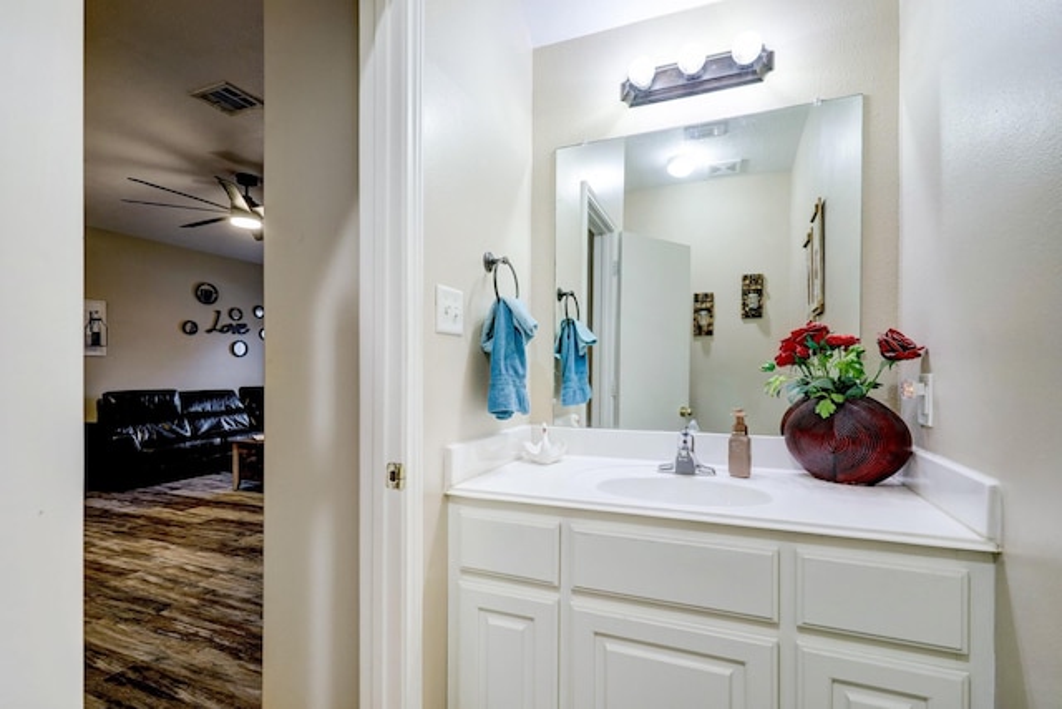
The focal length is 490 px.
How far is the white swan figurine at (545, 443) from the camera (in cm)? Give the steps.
Edge pixels: (522, 458), (550, 432)
Actual size: about 12.8 cm
Size in the image = sqrt((550 - 522)^2 + (458 - 432)^2) = 38 px
Distance from the camera = focal length * actual size / size in the image = 490 * 12.8 / 38 = 165.1 cm
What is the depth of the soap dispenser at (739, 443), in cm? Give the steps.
Edge pixels: (740, 409), (740, 478)
Actual size: about 20.9 cm
Size in the image = 478 - 409 = 69 px
Distance from the camera = focal length * actual size / size in the image = 490 * 20.9 / 69 = 148.4 cm
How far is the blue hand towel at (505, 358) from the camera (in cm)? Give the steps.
Edge pixels: (512, 298), (500, 420)
Actual size: about 37.2 cm
Size in the image = sqrt((512 - 500)^2 + (420 - 298)^2) = 123 px
Distance from the camera = focal length * actual size / size in the image = 490 * 37.2 / 123 = 148.2 cm
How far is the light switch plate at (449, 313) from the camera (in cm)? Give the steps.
Edge pixels: (449, 286), (449, 335)
Actual size: about 13.1 cm
Size in the image = 335 - 286 = 49 px
Distance from the camera = focal length * actual size / size in the image = 490 * 13.1 / 49 = 131.0 cm
